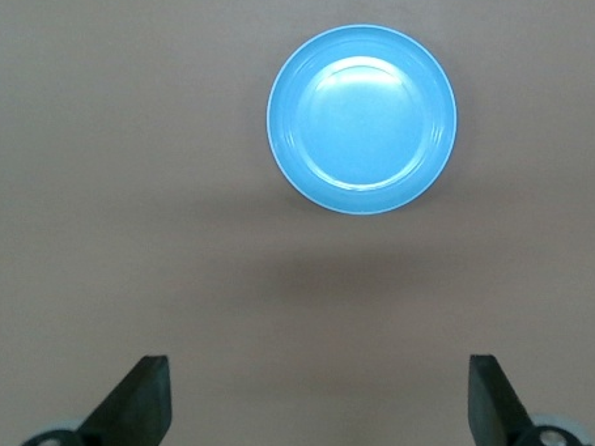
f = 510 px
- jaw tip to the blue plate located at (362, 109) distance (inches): 15.8
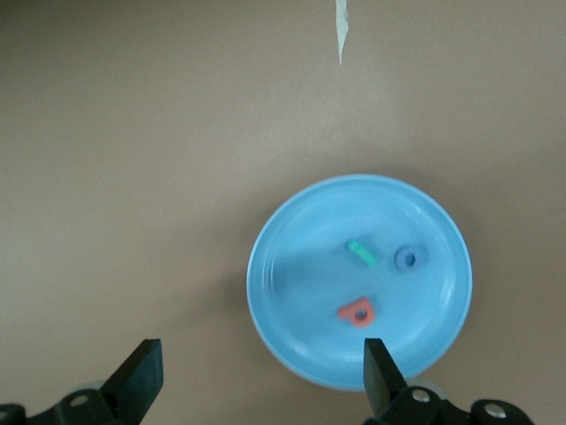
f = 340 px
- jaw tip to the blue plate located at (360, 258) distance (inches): 6.8
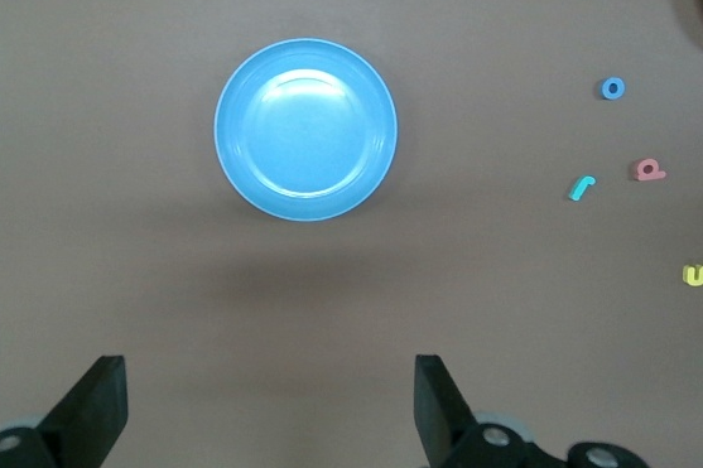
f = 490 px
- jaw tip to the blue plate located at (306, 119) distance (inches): 15.9
